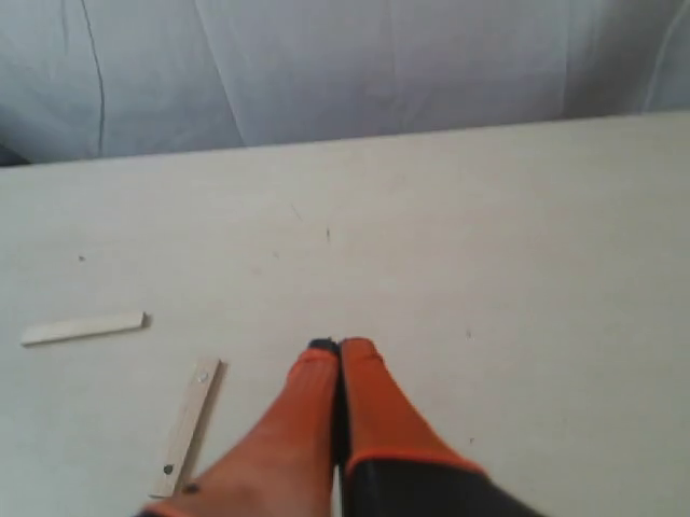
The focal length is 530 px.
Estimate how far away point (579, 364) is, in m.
0.404
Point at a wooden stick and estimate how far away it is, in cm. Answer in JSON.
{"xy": [70, 329], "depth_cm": 48.5}
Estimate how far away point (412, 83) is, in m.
0.721
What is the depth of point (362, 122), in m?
0.772
